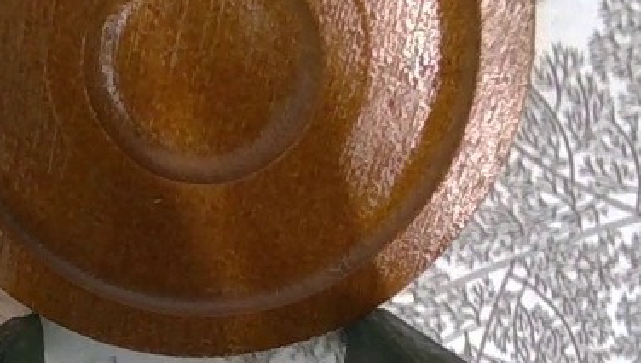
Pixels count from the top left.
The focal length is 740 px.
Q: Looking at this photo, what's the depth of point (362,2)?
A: Approximately 0.123 m.
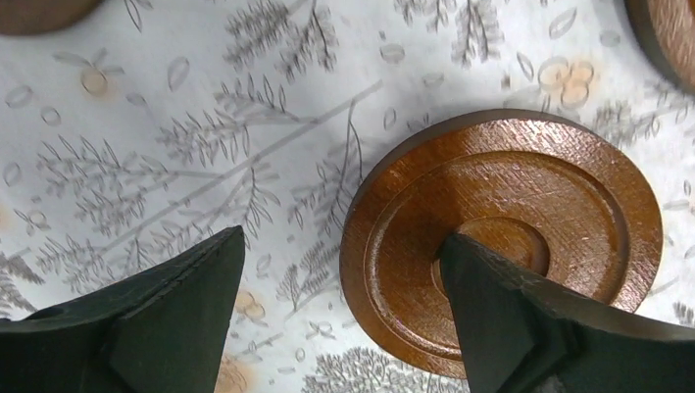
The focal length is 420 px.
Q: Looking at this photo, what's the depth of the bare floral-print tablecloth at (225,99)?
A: Approximately 0.138 m.
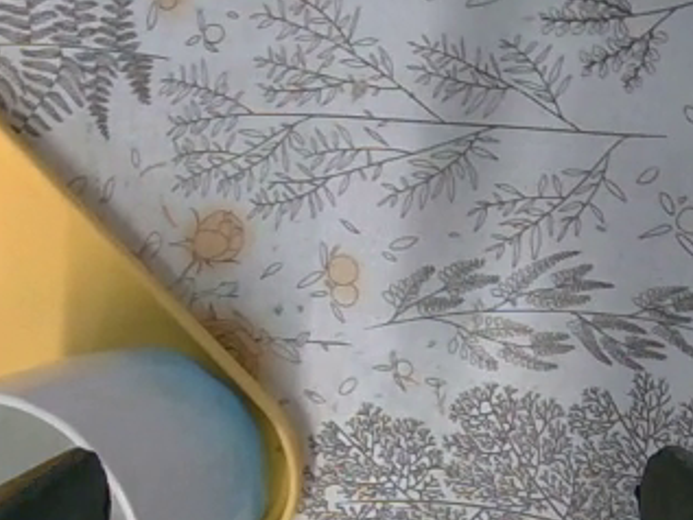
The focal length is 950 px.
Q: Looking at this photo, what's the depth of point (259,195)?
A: Approximately 0.310 m.
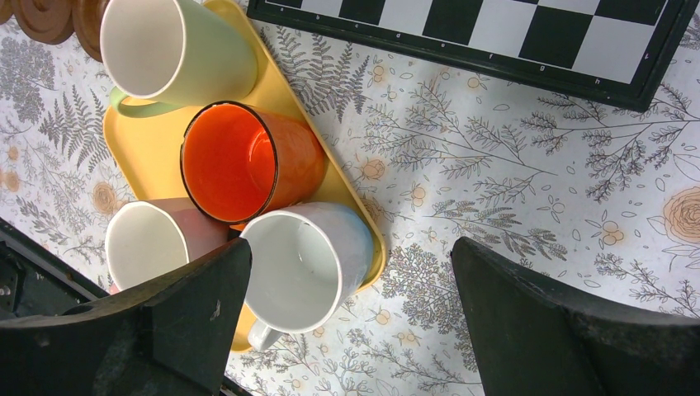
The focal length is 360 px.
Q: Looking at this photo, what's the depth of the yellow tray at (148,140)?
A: Approximately 0.391 m.
